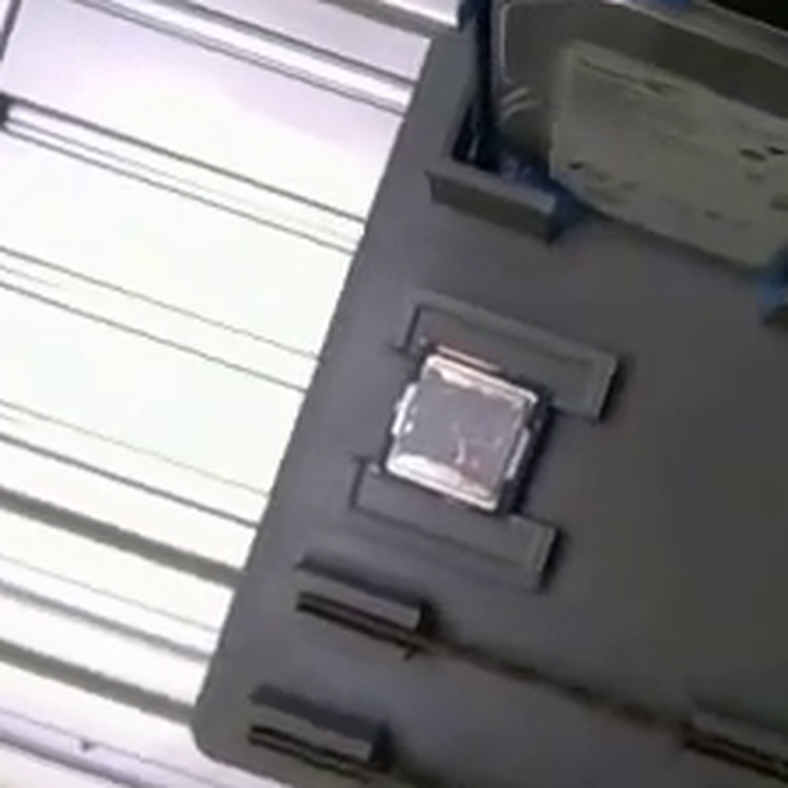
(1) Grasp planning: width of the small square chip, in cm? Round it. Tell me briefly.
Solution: Around 4 cm, I'd say.
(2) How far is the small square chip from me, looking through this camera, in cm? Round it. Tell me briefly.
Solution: Depth: 35 cm.
